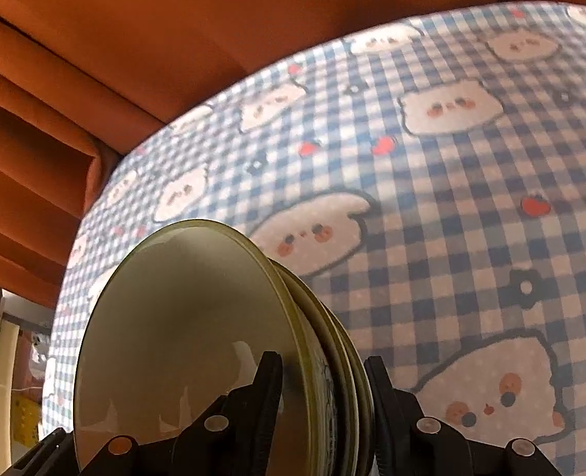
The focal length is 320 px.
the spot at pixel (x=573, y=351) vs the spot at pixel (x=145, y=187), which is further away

the spot at pixel (x=145, y=187)

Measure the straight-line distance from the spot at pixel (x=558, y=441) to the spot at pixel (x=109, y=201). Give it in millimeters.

698 mm

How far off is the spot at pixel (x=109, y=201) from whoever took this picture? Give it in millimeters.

544 mm

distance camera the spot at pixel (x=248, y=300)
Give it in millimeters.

117 mm

